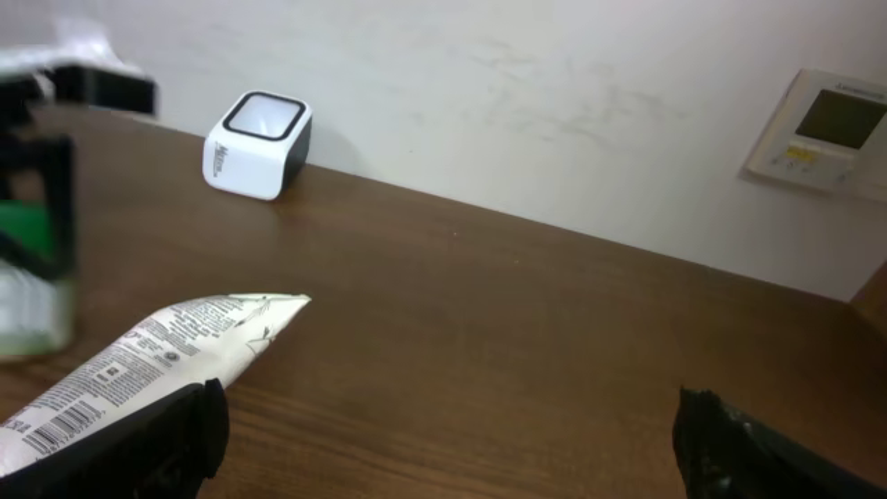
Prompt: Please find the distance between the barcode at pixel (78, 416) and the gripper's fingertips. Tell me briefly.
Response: About 20.1 centimeters straight-line.

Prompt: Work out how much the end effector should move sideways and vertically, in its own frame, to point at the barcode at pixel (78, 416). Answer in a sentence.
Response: Shift 16.5 centimeters to the left and 8.3 centimeters down.

